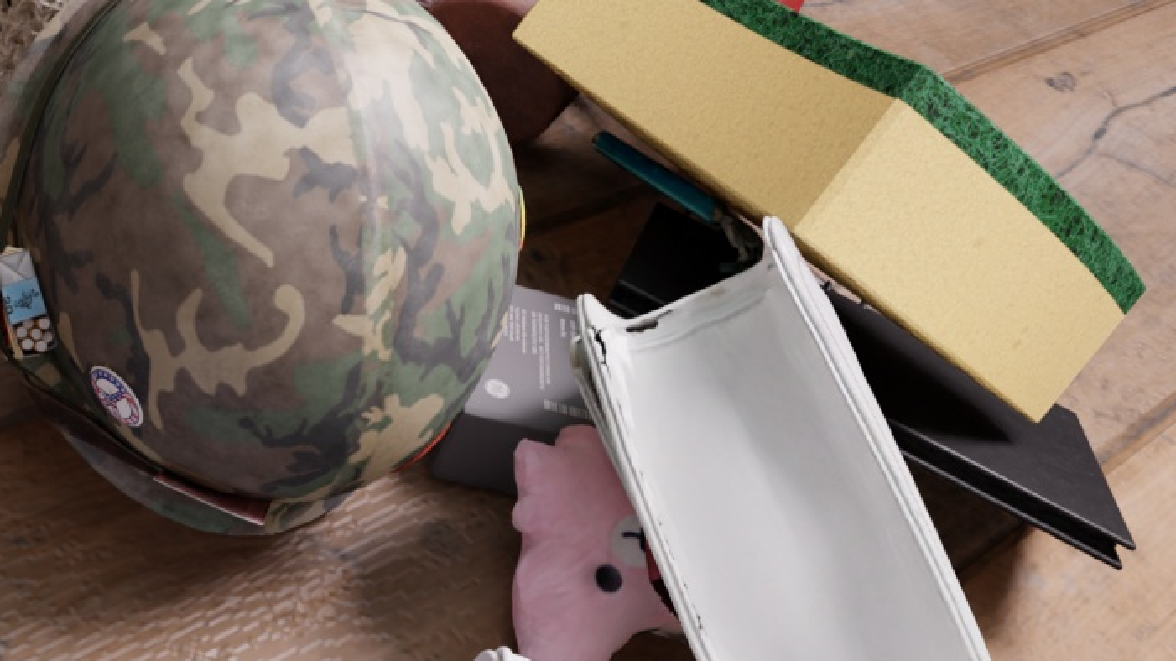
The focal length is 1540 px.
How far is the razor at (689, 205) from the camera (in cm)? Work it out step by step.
Opposite edges: (602, 130), (753, 261)
Actual size across the line of sight ~ 9.9 cm
Apparent size = sqrt((753 - 602)**2 + (261 - 130)**2) = 200 px
Distance from the camera = focal length * actual size / apparent size = 1540 * 9.9 / 200 = 76.2 cm
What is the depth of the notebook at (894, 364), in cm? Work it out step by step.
Opposite edges: (618, 274), (1134, 541)
Actual size across the line of sight ~ 26.8 cm
Apparent size = sqrt((1134 - 618)**2 + (541 - 274)**2) = 581 px
Distance from the camera = focal length * actual size / apparent size = 1540 * 26.8 / 581 = 71.0 cm
